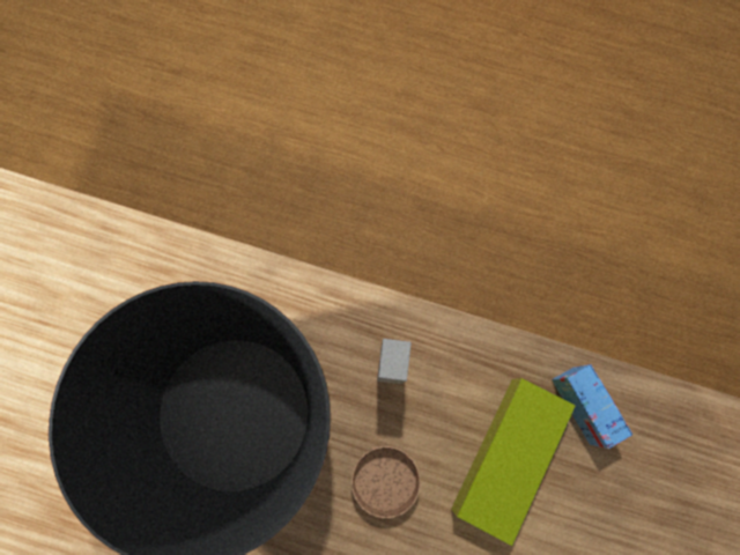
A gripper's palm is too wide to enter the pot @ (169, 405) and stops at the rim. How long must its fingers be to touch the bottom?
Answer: 20cm.
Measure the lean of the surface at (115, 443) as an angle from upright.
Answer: 12 degrees.
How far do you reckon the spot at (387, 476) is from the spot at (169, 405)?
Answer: 28cm.
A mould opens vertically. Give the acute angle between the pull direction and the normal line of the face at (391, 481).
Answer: 0 degrees.
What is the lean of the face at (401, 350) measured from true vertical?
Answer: 90 degrees.
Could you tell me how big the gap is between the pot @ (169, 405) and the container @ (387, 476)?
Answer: 5cm.
